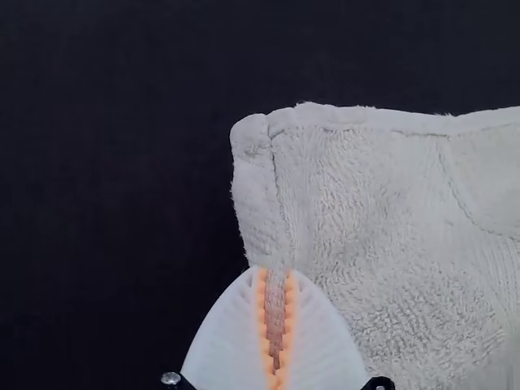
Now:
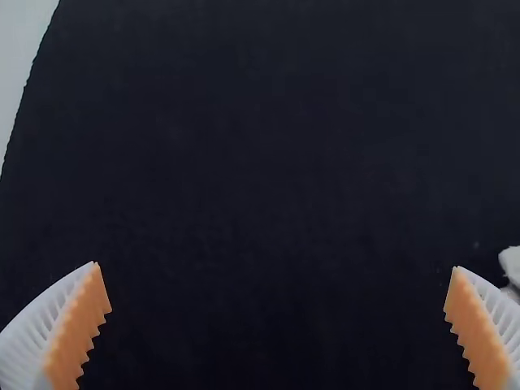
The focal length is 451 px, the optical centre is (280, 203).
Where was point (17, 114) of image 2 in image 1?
out of view
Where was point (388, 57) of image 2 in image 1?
[384, 24]
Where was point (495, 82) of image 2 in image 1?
out of view
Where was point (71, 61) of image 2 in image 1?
out of view
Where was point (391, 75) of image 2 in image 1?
[391, 58]
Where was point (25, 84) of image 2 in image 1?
out of view
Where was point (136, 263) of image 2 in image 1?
out of view
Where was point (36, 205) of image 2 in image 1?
out of view
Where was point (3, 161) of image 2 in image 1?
out of view
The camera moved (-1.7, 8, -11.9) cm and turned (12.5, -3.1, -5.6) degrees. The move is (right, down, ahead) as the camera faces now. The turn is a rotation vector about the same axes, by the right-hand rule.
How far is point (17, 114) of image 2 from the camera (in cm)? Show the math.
Match in image 1: out of view, so can't triangulate
Depth ≈ 27.7 cm
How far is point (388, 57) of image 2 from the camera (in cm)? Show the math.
Match in image 1: (384, 24)
Lens distortion: too large to triangulate
Depth ≈ 33.9 cm
